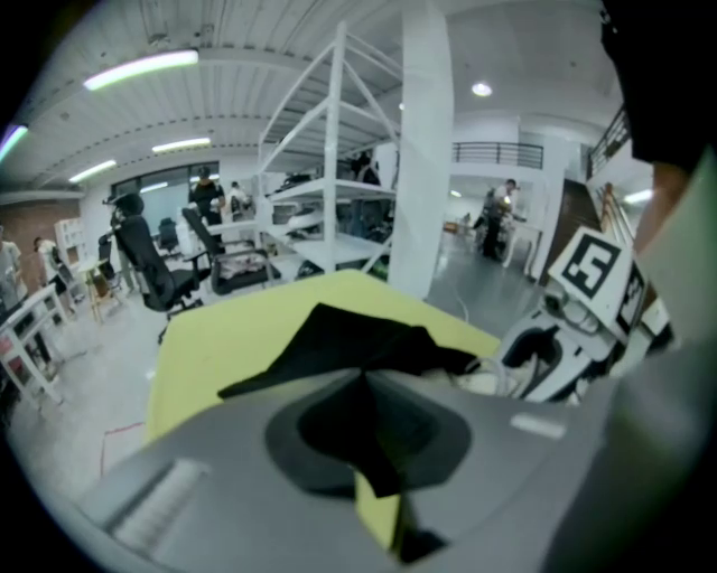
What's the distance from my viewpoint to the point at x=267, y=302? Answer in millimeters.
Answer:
418
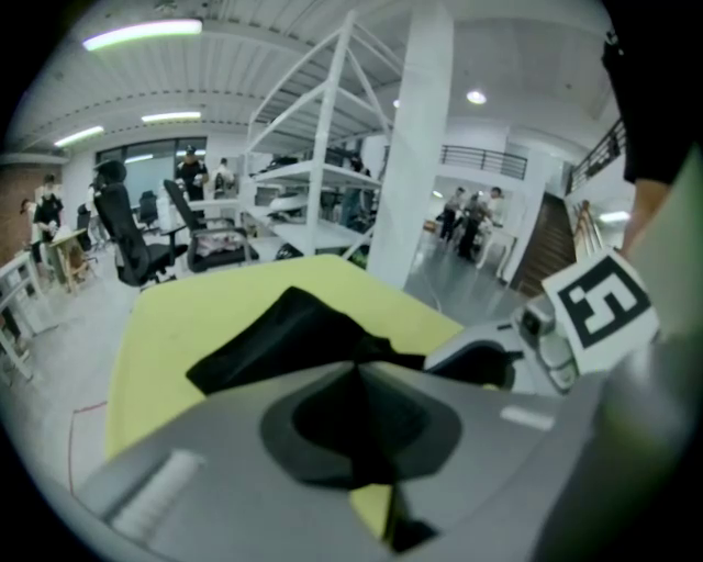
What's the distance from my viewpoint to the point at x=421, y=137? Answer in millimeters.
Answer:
694
